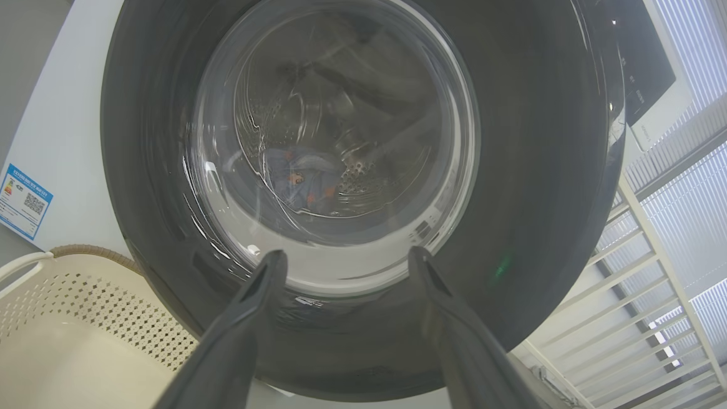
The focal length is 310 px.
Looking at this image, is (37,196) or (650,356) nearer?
(37,196)

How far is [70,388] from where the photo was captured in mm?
377

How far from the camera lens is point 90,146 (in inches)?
14.08

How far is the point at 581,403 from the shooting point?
5.336 ft

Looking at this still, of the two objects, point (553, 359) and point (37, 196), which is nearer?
point (37, 196)

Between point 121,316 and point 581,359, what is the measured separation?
1.92 m

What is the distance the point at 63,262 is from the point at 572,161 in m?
0.56

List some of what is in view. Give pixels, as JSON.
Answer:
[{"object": "clothes", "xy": [303, 179]}]

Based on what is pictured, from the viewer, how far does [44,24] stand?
654mm

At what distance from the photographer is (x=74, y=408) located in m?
0.37

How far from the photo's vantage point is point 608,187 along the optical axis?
0.20 m

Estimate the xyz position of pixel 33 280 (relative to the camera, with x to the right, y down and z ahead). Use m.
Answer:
(-0.397, 0.091, 0.338)

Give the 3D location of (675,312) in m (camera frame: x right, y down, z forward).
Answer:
(1.425, 0.492, 1.360)

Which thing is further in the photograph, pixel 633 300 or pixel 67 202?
pixel 633 300

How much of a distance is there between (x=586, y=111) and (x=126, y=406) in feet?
2.07

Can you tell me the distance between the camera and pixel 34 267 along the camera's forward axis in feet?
1.08

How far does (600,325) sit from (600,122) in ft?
5.52

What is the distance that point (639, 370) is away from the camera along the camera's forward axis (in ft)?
5.03
